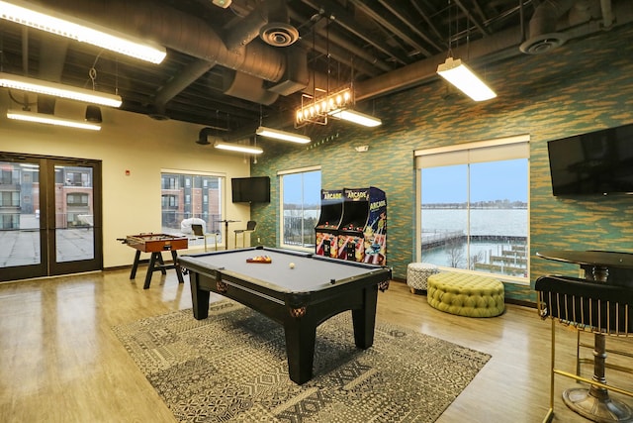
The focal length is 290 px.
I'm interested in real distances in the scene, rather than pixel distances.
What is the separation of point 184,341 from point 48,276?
503 cm

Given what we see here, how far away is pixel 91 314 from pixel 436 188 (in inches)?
227

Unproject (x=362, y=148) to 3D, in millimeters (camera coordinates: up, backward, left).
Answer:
(1337, -6207, -972)

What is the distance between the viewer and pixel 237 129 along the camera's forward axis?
778cm

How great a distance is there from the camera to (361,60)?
481 centimetres

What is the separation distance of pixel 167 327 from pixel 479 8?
538cm

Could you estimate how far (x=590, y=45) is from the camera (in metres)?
3.68

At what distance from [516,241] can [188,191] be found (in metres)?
7.90

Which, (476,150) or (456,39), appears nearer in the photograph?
(456,39)

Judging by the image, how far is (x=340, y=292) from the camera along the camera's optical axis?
2.58 meters

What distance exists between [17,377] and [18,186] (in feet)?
16.7

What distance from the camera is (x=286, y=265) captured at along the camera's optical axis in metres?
3.58

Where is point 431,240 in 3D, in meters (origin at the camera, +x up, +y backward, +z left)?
(-0.54, -5.57, -2.18)

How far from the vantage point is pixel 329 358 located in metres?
2.87

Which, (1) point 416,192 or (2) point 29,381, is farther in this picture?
(1) point 416,192

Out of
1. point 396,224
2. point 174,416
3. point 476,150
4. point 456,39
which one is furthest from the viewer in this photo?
point 396,224

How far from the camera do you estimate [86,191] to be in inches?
260

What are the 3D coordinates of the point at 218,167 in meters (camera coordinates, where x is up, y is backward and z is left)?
(1.31, -8.85, 2.96)

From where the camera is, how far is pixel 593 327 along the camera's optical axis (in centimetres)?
188

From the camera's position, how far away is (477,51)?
3.64m

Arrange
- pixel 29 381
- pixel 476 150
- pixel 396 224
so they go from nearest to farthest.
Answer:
pixel 29 381 → pixel 476 150 → pixel 396 224

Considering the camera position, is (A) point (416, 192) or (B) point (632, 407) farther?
(A) point (416, 192)

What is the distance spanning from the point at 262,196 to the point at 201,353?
6270 millimetres
